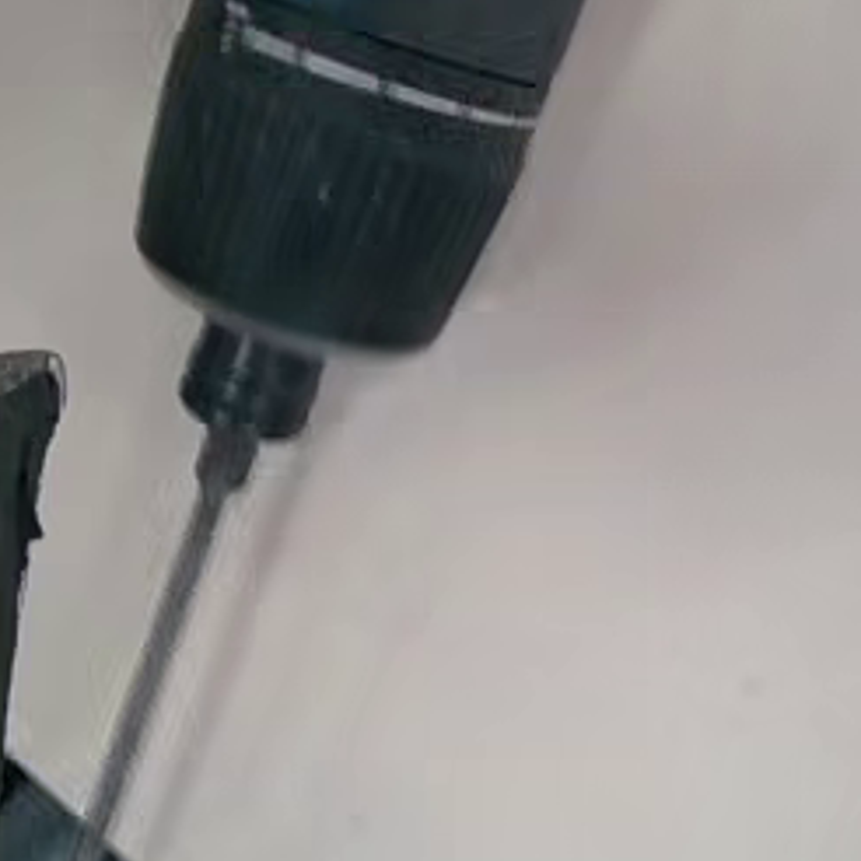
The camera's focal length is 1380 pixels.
> More than 1 in wide: is that true of the chuck?
No
